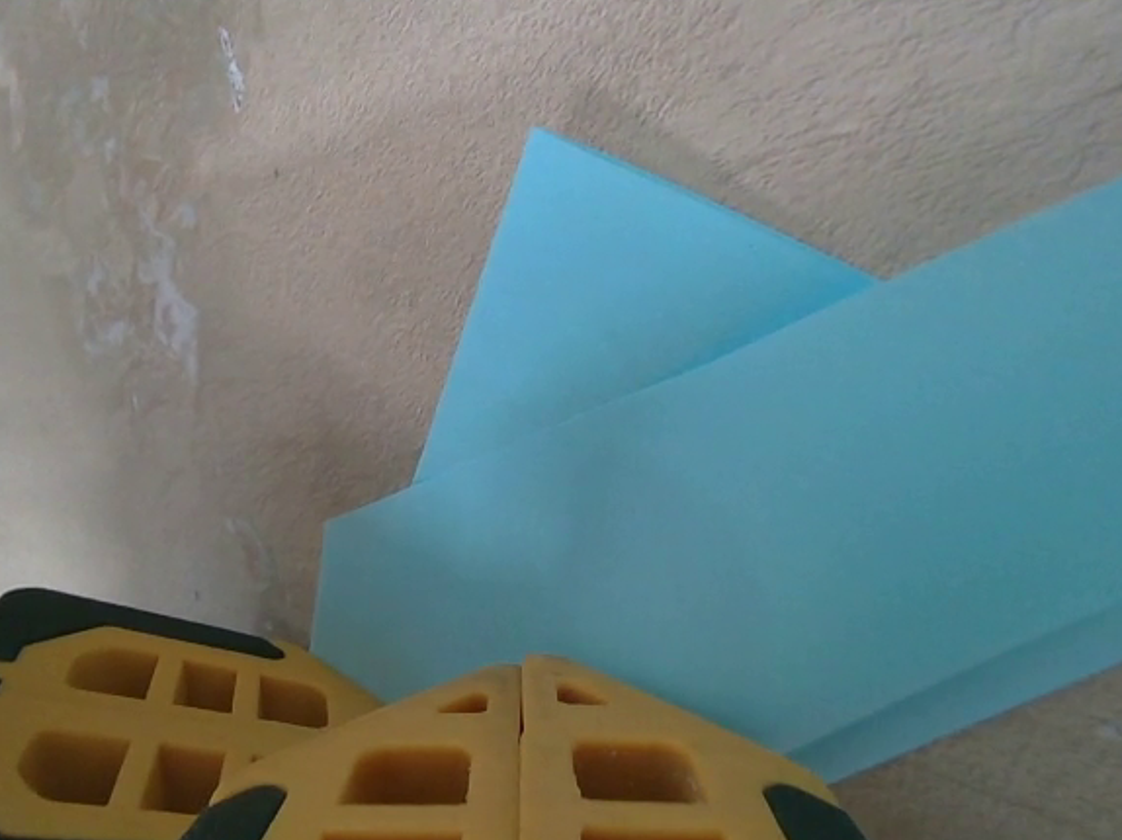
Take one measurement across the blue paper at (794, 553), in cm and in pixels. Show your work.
True size ≈ 3.8 cm
Edges: (712, 362), (866, 719)
Apparent size = √((866 - 712)² + (719 - 362)²) = 389 px
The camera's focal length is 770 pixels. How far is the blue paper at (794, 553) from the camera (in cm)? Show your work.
Distance from the camera = focal length × true size / apparent size = 770 × 3.8 / 389 = 7.5 cm
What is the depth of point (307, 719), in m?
0.11
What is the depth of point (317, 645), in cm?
12.2
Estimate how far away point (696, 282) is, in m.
0.08
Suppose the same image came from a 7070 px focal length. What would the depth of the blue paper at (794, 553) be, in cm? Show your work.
Distance from the camera = focal length × true size / apparent size = 7070 × 3.8 / 389 = 69.1 cm
